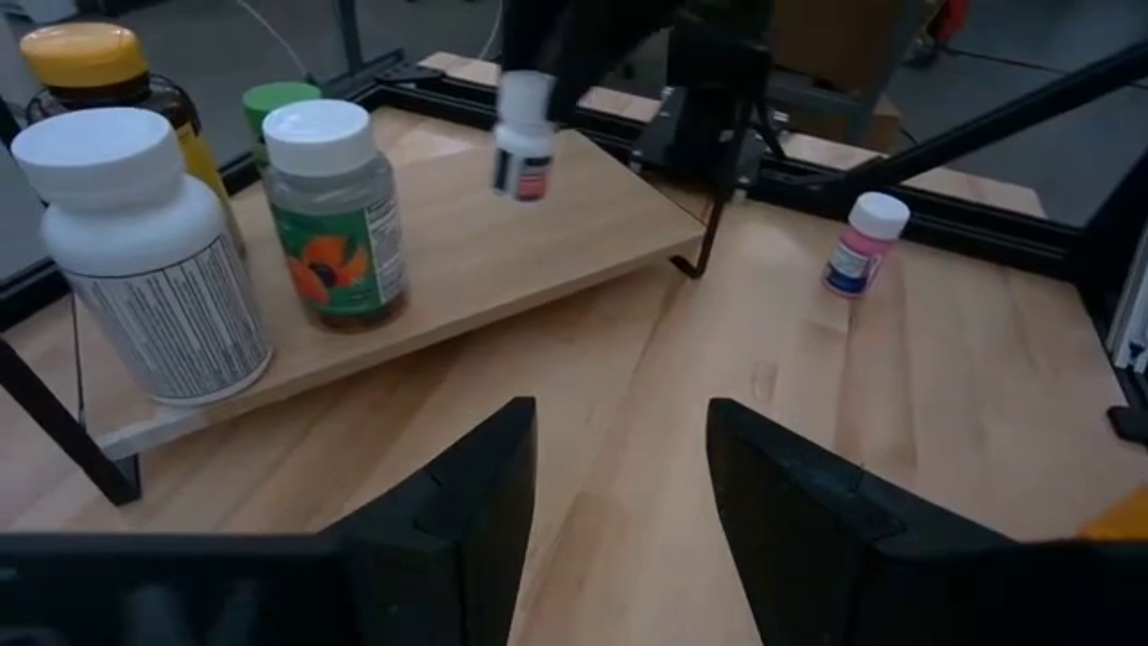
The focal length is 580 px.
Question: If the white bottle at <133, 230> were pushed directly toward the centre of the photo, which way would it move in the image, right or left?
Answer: right

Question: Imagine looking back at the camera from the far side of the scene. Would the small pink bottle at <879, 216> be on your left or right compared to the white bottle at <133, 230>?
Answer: left

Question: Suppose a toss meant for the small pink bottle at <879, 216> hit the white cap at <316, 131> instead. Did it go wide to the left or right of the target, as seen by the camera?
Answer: left

